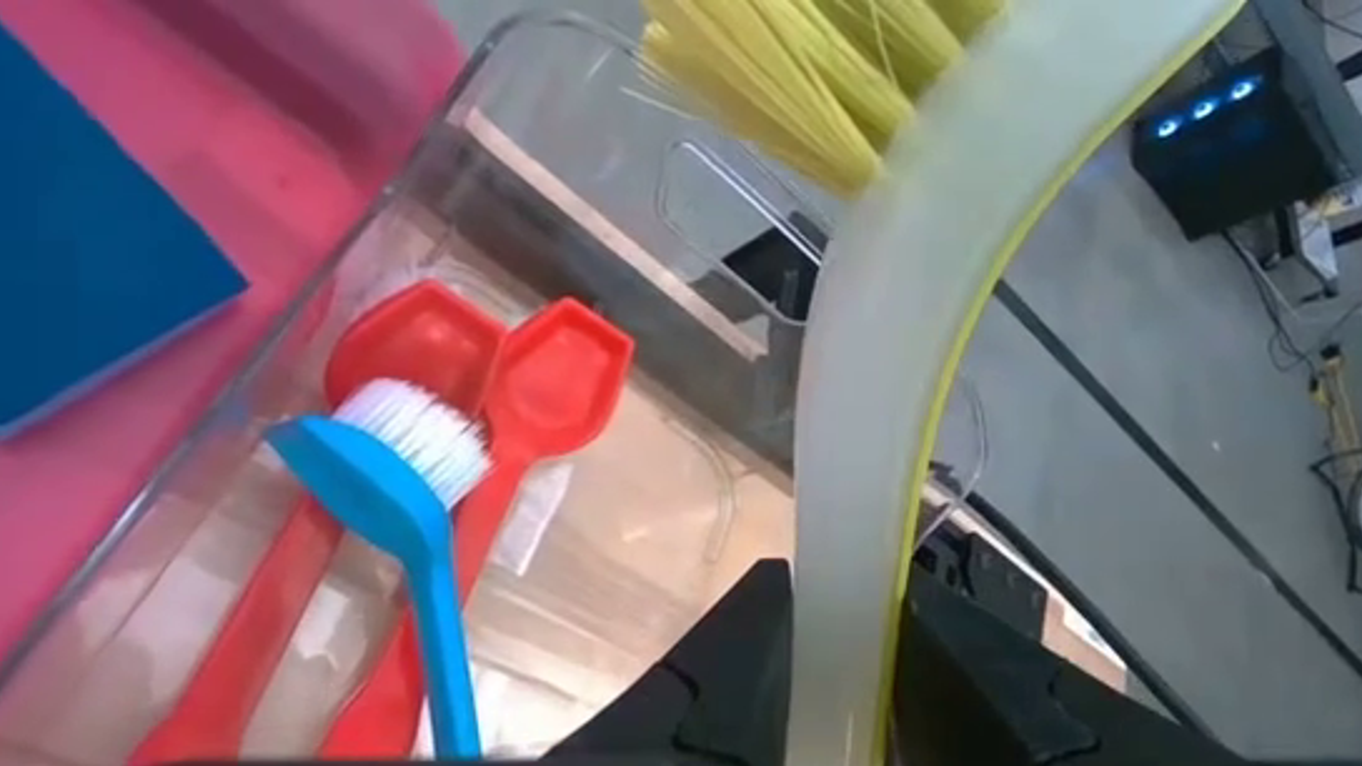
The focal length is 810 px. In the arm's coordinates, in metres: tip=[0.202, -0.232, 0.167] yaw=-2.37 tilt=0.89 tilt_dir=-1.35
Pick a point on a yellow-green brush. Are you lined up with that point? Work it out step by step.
Yellow-green brush: at (839, 451)
Spot straight below the gripper: (498, 683)
Error right in the image ≈ -0.017 m, after correcting for the viewing angle (in raw pixels, the point is right of the landing spot)
Error up in the image ≈ 0.010 m
Image right, in the arm's axes = (cos(yaw), sin(yaw)) = (cos(-2.37), sin(-2.37)) = (-0.717, -0.697)
Image up, in the arm's axes = (-sin(yaw), cos(yaw)) = (0.697, -0.717)
Move = error right * image right + error up * image up = -0.017 * (-0.717, -0.697) + 0.010 * (0.697, -0.717) = (0.019, 0.005) m
New position = tip + move = (0.202, -0.232) + (0.019, 0.005) = (0.221, -0.227) m
Distance to move = sqrt(0.019^2 + 0.005^2) = 0.01965 m
Lined up (within 0.02 m)? 0.01965 < 0.02, so yes
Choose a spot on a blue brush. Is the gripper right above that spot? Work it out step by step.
Blue brush: at (409, 541)
Spot straight below the gripper: (498, 683)
Error right in the image ≈ -0.036 m
Error up in the image ≈ 0.032 m
Image right, in the arm's axes = (cos(yaw), sin(yaw)) = (cos(-2.37), sin(-2.37)) = (-0.717, -0.697)
Image up, in the arm's axes = (-sin(yaw), cos(yaw)) = (0.697, -0.717)
Move = error right * image right + error up * image up = -0.036 * (-0.717, -0.697) + 0.032 * (0.697, -0.717) = (0.048, 0.002) m
New position = tip + move = (0.202, -0.232) + (0.048, 0.002) = (0.250, -0.230) m
Distance to move = sqrt(0.048^2 + 0.002^2) = 0.048 m
Lined up (within 0.02 m)? 0.048 >= 0.02, so no
